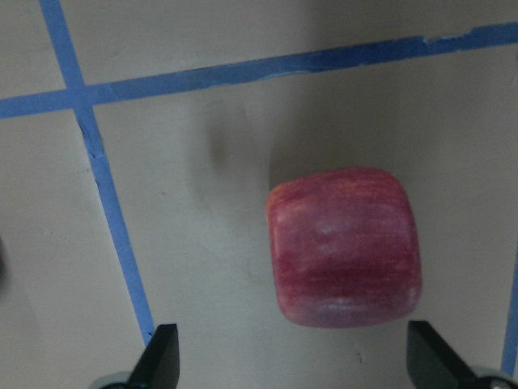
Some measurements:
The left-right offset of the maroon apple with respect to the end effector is 2cm to the right.
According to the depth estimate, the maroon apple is 16cm from the camera.
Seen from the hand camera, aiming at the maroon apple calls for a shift up.
